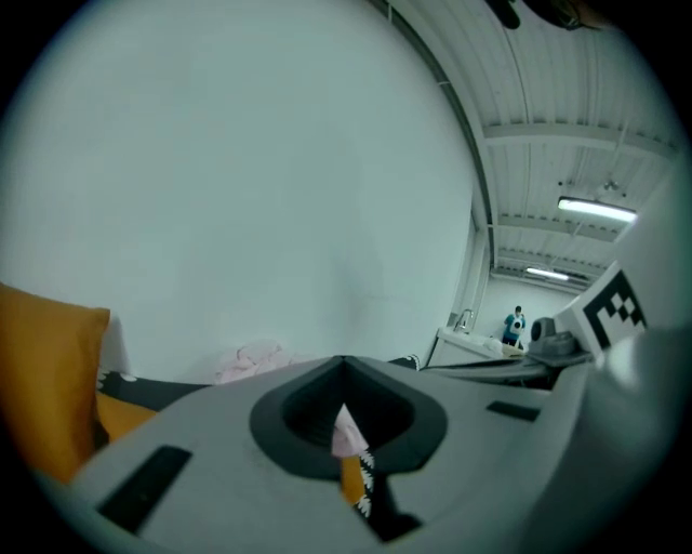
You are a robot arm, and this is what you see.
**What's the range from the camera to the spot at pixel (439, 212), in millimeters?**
795

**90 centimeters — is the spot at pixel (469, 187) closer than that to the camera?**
no

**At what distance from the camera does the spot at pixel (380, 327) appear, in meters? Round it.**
0.61

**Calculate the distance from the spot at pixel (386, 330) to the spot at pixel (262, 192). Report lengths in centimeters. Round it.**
63

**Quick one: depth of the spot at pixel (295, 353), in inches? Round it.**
15

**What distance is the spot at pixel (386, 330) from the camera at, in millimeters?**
647

